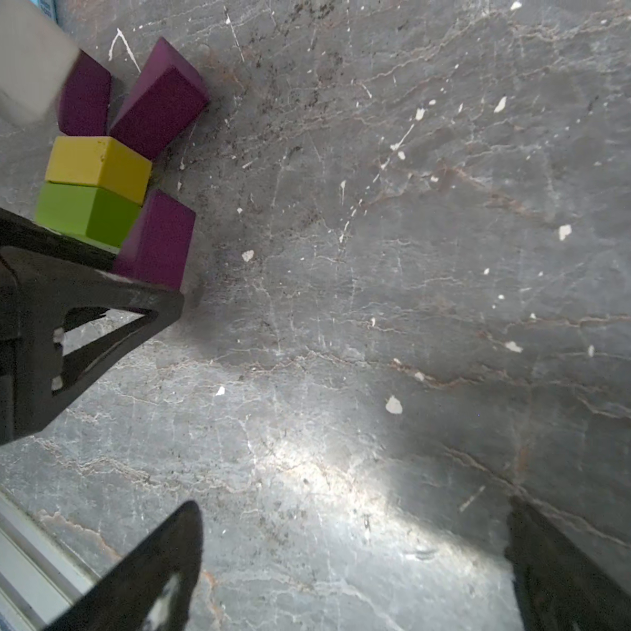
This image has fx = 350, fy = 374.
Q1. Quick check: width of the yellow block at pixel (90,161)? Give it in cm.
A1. About 2.9 centimetres across.

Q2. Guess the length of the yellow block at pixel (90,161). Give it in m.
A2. I'd put the yellow block at pixel (90,161) at 0.064 metres.

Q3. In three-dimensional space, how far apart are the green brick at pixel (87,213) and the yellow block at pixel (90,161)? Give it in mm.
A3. It comes to 32 millimetres.

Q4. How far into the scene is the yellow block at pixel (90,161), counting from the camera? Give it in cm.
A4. I'd estimate 21.7 centimetres.

